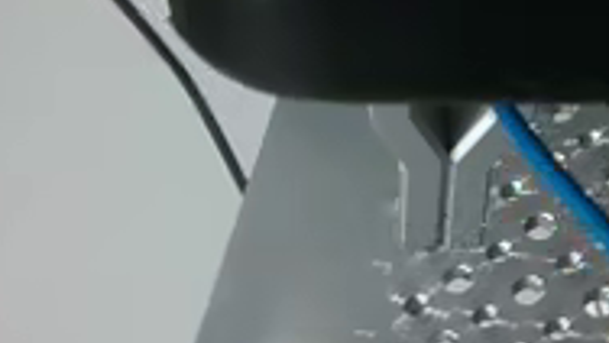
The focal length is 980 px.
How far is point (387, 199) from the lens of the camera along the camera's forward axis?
298mm

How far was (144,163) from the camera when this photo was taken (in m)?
1.108

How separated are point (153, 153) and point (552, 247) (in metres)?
0.866

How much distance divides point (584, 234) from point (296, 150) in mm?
94

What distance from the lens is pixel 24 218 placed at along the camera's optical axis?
1.118 m

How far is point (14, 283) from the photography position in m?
1.082

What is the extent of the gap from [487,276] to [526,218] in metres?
0.022

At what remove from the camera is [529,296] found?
27.8 cm

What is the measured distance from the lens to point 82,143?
3.741ft

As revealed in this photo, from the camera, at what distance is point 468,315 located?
0.903ft

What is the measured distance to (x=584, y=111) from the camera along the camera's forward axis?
297 mm

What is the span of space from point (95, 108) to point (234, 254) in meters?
0.892

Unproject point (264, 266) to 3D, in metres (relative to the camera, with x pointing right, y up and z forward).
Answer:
(-0.012, -0.029, 0.297)

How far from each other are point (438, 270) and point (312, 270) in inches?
1.49

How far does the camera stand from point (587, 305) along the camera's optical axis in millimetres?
272

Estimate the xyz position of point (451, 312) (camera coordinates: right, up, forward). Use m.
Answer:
(0.042, -0.040, 0.277)

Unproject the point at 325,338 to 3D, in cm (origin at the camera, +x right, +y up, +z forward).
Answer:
(0.6, -4.8, 28.2)

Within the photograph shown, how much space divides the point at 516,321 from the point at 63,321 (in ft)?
2.762
